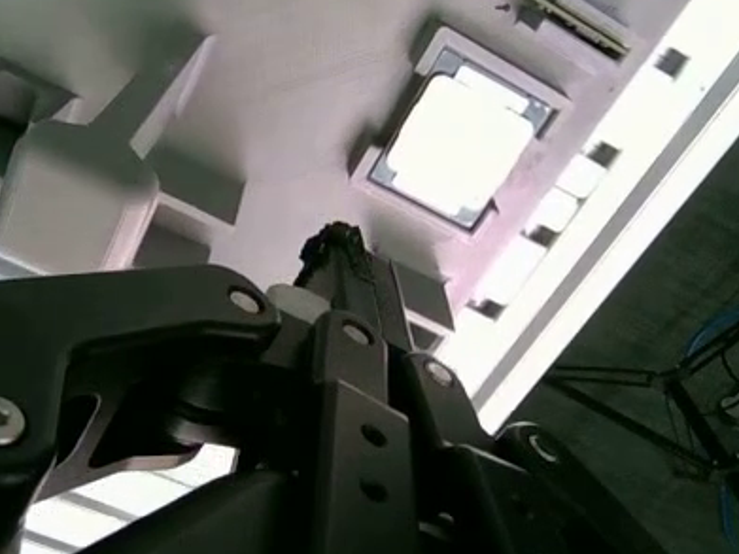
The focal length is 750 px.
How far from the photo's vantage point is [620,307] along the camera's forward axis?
4.366 feet

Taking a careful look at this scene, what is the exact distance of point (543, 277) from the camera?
1.093ft

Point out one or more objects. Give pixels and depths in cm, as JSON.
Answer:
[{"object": "cpu", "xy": [460, 146], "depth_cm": 28.0}, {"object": "fixture", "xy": [261, 16], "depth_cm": 27.0}]

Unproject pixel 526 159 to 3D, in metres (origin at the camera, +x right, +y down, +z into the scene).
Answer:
(0.060, -0.045, 0.300)

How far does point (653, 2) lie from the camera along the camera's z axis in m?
0.276

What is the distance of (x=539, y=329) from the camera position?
0.346 metres

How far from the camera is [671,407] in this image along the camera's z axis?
136.2 centimetres

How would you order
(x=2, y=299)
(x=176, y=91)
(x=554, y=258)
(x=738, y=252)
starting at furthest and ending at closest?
1. (x=738, y=252)
2. (x=554, y=258)
3. (x=176, y=91)
4. (x=2, y=299)

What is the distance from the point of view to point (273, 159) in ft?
0.966

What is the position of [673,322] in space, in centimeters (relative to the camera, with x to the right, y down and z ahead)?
(52.6, 8.1, 135.2)

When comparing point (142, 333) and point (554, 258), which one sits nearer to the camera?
point (142, 333)

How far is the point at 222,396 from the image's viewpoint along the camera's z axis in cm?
11.0

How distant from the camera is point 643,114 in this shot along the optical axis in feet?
0.989

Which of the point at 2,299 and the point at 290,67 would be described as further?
the point at 290,67

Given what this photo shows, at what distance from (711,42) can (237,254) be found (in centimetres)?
19.6

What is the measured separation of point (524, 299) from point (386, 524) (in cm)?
26.6

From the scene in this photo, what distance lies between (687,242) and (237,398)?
1.287 meters
